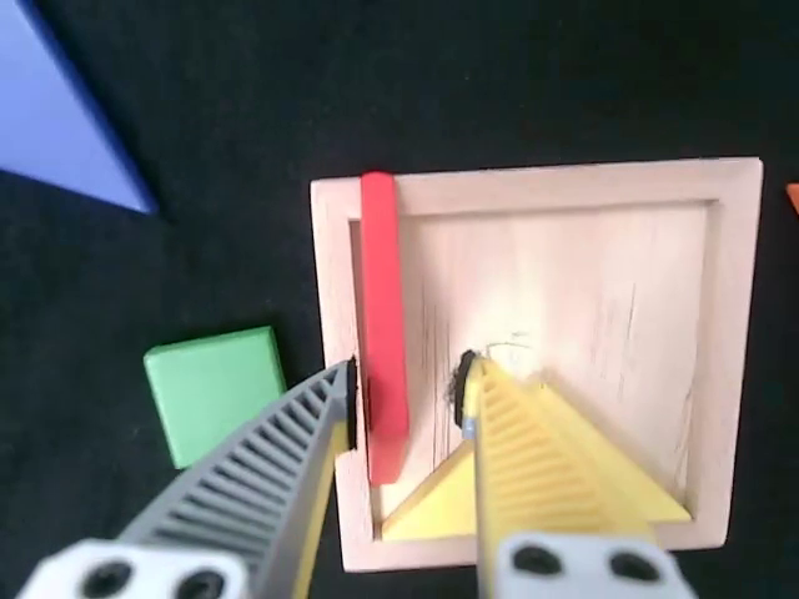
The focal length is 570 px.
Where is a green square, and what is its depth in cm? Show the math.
Position in the image: (214, 391)
Opposite edges: (158, 411), (282, 375)
Apparent span = √((282 − 158)² + (411 − 375)²) = 129 px
Actual span ≈ 3.5 cm
Depth = focal length × actual span ÷ apparent span = 570 × 3.5 ÷ 129 = 15.5 cm
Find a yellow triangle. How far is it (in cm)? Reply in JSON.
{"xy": [599, 481], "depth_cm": 9.0}
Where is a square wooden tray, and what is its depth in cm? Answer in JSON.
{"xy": [739, 363], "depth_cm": 16.5}
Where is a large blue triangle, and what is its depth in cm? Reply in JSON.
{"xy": [63, 124], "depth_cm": 14.0}
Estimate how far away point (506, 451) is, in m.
0.099
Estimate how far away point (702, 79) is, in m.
0.149
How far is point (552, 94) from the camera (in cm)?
14.9
